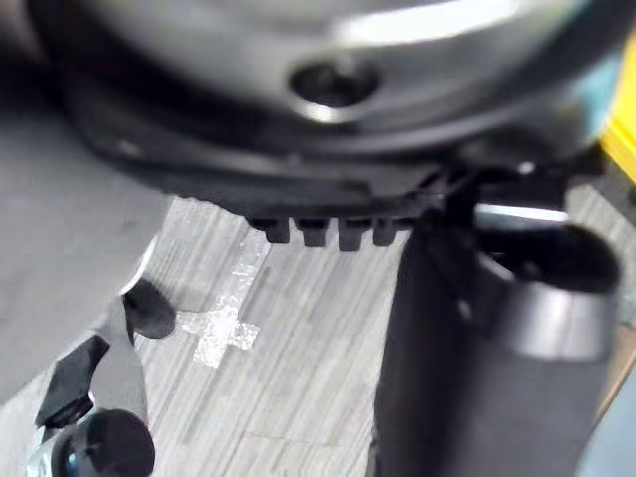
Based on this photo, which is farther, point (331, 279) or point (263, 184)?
point (331, 279)

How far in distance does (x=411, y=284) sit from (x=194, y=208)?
590 mm

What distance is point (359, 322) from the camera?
816 mm

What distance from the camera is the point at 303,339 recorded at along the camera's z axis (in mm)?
775

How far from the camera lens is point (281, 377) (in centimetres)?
80.2

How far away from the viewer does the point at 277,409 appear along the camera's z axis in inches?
33.30

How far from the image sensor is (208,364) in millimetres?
708

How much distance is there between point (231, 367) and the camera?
735 millimetres

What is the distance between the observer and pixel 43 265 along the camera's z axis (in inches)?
2.68

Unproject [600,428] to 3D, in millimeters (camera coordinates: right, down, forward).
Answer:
(727, 473, 792)

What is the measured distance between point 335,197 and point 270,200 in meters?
0.016

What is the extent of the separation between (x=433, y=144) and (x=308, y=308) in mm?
713

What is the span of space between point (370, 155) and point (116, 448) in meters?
0.372

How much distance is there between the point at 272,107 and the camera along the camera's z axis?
0.156ft

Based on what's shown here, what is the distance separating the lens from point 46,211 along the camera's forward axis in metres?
0.059

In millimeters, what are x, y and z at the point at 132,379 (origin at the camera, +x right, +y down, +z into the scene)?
(-225, 143, 340)

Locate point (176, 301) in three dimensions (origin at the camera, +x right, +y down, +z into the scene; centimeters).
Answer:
(-32.3, 10.1, 62.7)

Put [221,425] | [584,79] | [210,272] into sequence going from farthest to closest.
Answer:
[221,425]
[210,272]
[584,79]

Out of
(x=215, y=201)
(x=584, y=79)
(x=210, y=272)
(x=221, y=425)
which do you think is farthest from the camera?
(x=221, y=425)

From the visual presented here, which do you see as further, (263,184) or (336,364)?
(336,364)

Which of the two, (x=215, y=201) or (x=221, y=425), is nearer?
(x=215, y=201)

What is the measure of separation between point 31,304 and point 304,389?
0.861 meters

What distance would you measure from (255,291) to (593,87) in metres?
0.676
